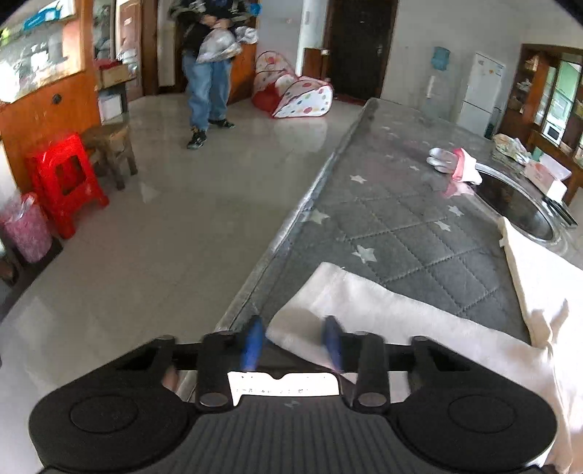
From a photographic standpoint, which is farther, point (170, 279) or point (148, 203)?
point (148, 203)

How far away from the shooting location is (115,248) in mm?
1153

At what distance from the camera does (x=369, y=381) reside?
2.59 inches

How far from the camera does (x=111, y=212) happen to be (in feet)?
4.37

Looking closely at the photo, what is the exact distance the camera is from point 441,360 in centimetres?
7.4

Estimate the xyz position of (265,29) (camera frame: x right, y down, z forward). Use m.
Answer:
(-0.367, -2.969, 2.604)

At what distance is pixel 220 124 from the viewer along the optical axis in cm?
234.0

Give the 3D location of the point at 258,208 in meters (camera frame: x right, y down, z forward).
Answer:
(-0.192, -0.260, 1.454)

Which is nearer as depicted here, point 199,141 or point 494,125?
point 199,141

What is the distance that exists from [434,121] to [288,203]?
944 mm

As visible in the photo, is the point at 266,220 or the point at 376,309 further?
the point at 266,220

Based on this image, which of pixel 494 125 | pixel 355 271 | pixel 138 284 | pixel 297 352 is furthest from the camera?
pixel 494 125

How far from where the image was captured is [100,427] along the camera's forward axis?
0.04 meters

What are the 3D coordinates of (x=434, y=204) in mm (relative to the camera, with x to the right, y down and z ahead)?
(185, -69, 318)

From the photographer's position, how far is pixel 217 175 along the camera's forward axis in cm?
168.2

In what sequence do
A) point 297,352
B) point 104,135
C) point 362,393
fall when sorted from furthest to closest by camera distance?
1. point 104,135
2. point 297,352
3. point 362,393

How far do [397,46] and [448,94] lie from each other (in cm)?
106.5

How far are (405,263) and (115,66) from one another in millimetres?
4083

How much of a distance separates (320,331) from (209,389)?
11.2cm

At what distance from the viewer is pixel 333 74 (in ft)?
11.74

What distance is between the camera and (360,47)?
3.18 m

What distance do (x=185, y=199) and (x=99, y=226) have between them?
0.55 m

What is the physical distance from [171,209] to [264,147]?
99.9 cm
